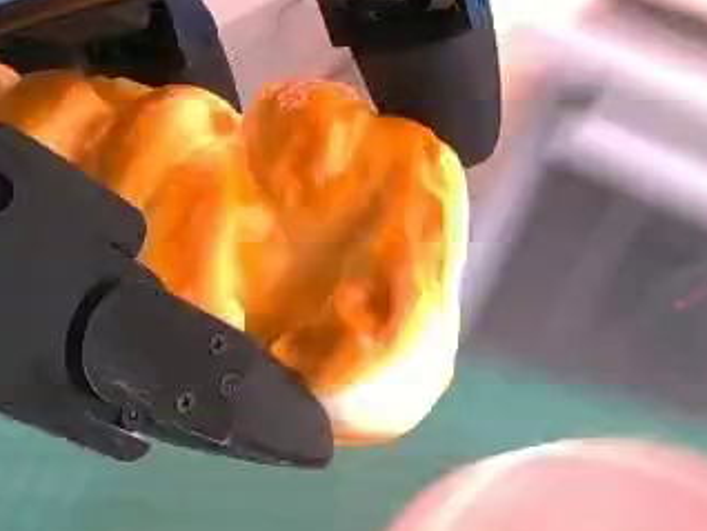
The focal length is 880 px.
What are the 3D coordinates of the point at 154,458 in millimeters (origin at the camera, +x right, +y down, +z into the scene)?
(-80, 77, 357)

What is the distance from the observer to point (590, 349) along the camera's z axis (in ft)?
4.457

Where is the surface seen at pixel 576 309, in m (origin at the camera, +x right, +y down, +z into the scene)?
(0.335, 0.065, 1.330)

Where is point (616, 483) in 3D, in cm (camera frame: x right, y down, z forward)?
(8.6, 7.1, 29.6)

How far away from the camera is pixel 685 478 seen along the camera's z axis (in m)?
0.298

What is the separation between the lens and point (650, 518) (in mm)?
299

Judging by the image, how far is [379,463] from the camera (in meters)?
0.398

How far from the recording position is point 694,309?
1.270 metres

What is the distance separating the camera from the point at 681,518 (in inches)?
11.73

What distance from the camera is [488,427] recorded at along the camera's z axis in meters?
0.446

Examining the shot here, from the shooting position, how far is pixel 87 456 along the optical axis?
1.133 feet

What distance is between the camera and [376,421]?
0.125 meters
